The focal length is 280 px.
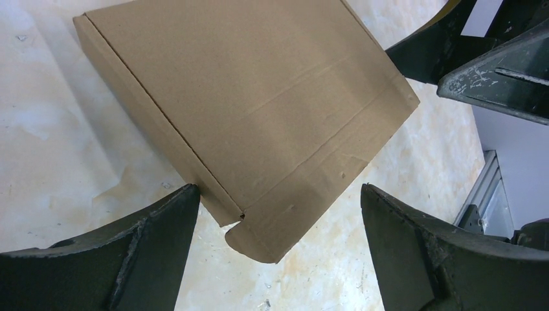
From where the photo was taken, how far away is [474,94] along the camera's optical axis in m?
0.181

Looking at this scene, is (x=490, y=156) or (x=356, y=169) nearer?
(x=356, y=169)

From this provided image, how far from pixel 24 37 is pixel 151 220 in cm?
13.5

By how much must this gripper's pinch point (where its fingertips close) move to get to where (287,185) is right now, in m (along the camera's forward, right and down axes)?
(0.013, 0.005, -0.002)

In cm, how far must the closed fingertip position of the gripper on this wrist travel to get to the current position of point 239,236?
3.3

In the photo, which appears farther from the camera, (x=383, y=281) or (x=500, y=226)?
(x=500, y=226)

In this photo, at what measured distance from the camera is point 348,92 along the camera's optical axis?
20.6cm

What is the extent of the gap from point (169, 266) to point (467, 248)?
0.330 ft

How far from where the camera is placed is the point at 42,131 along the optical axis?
148mm

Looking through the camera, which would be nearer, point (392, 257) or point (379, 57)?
point (392, 257)

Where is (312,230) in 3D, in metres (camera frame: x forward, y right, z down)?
(0.267, 0.032, 0.071)

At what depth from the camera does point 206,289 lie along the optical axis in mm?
198

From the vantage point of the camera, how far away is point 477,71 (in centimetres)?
17.4

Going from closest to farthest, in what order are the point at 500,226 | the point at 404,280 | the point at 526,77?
the point at 404,280
the point at 526,77
the point at 500,226

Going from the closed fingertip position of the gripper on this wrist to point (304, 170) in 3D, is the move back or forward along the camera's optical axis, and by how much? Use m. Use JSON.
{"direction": "forward", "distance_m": 0.021}

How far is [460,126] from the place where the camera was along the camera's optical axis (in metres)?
0.536

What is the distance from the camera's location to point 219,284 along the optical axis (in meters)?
0.204

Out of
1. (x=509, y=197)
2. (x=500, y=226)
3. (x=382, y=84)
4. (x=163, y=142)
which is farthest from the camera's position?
(x=509, y=197)

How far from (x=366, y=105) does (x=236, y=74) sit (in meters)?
0.103

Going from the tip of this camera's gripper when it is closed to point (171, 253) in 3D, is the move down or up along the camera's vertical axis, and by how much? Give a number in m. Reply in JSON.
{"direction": "down", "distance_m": 0.020}

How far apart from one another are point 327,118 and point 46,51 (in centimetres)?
16.8

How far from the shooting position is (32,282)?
51mm

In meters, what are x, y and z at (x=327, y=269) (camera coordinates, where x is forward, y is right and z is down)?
(0.276, 0.048, 0.113)

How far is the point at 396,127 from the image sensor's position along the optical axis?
0.222 metres

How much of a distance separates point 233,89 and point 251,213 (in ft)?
0.232

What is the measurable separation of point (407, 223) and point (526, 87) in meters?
0.161

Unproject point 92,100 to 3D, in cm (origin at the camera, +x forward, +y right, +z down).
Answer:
(16.4, -11.0, -3.3)
